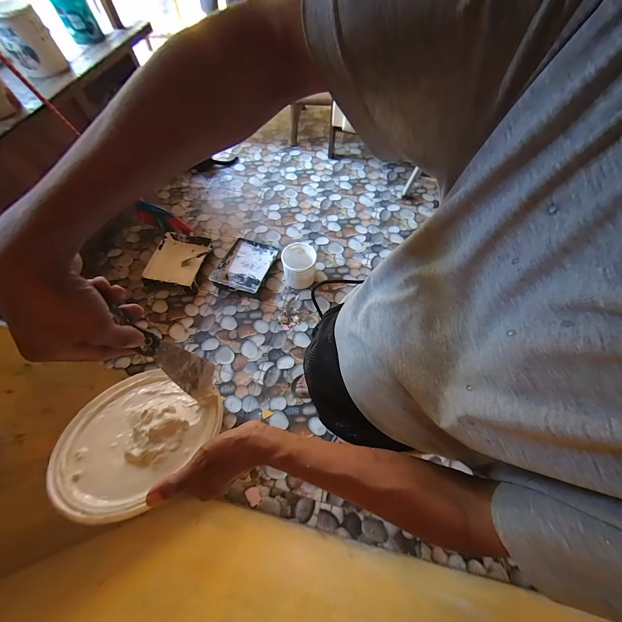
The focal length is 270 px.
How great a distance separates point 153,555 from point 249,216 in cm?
171.5

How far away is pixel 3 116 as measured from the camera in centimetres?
108.1

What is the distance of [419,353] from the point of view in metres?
0.274

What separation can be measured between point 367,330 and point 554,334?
0.572 feet

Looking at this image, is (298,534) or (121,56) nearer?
(298,534)

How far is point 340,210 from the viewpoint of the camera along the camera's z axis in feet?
6.075

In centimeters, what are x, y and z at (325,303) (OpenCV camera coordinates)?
(8.0, -4.2, 153.0)

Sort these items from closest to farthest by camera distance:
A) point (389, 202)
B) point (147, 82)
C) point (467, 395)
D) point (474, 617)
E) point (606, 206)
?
point (606, 206) < point (147, 82) < point (467, 395) < point (474, 617) < point (389, 202)

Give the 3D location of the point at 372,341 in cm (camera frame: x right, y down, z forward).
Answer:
(7.0, 3.5, 31.1)

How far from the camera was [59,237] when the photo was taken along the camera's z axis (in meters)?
0.171

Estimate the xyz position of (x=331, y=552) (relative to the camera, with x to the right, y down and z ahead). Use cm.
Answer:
(6.2, 73.3, 82.3)

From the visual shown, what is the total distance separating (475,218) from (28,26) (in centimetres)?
185.5

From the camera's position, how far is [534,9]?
0.147 meters

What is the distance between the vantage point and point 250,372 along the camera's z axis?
1.353m

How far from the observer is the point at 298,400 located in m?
1.300

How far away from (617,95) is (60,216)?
1.021 feet

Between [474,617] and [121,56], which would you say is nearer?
[474,617]

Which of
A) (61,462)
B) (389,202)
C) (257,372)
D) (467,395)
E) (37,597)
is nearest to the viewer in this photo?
(467,395)

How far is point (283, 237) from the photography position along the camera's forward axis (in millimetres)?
1745

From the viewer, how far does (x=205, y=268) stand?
1603 mm

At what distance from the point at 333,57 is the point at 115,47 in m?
1.971

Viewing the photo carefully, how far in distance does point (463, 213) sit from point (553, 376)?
13.3cm

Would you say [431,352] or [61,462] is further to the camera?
[61,462]
